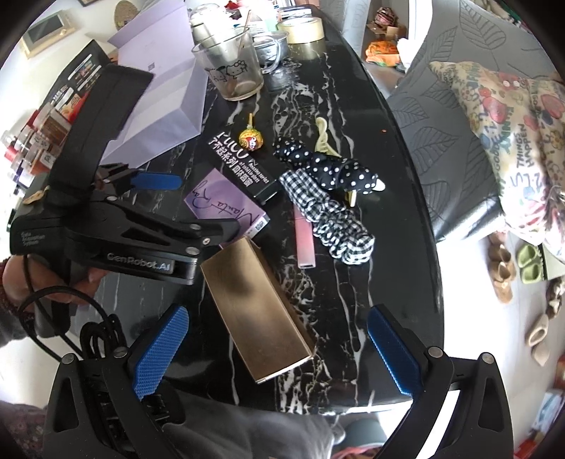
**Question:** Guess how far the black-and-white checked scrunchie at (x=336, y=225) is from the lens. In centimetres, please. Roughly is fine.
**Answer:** 16 centimetres

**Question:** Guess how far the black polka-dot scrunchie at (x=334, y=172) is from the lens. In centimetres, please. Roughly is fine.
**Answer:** 16 centimetres

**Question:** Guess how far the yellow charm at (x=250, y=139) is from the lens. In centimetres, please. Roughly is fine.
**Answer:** 22 centimetres

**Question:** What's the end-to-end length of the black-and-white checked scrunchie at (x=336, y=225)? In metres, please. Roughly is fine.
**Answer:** 0.09 metres

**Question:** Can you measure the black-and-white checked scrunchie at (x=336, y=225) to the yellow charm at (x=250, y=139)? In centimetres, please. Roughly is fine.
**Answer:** 14 centimetres

